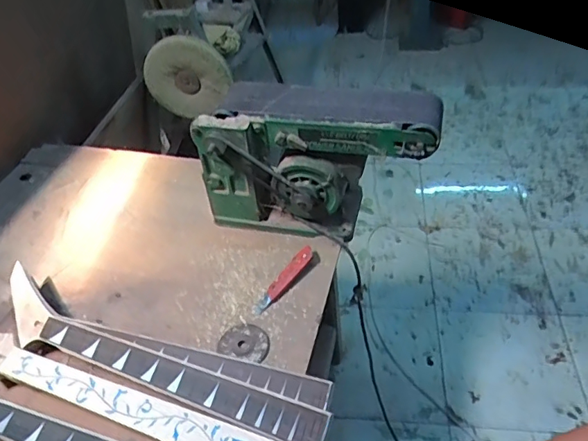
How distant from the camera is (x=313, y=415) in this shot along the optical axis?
70.1 cm

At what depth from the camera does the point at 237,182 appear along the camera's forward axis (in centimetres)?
96.7

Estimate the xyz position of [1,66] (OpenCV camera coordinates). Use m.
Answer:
(-0.699, -0.369, 1.183)

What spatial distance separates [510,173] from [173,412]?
1.74 metres

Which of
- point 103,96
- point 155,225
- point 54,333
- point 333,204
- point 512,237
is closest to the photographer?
point 54,333

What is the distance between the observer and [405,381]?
1503mm

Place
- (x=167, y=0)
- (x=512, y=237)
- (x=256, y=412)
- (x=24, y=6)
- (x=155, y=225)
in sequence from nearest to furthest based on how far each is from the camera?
(x=256, y=412) < (x=155, y=225) < (x=24, y=6) < (x=512, y=237) < (x=167, y=0)

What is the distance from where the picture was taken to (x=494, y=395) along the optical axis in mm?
1441

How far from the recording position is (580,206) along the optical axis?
1824 mm

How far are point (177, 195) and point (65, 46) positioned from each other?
25.11 inches

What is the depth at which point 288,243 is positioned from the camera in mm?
1004

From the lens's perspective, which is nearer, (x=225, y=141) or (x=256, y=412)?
(x=256, y=412)

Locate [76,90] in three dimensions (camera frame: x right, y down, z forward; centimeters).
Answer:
(-64.1, -38.3, 145.9)

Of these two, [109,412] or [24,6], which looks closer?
[109,412]

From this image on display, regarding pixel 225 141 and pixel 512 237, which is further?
pixel 512 237

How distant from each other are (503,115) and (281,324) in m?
1.65

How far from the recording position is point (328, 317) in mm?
1407

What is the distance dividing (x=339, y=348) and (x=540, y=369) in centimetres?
59.9

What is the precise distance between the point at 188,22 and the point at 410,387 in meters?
1.29

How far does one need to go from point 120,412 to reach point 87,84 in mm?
1102

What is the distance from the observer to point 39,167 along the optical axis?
124.7 centimetres

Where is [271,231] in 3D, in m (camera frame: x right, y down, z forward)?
(-0.047, 0.024, 1.032)

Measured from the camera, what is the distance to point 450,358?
1531mm
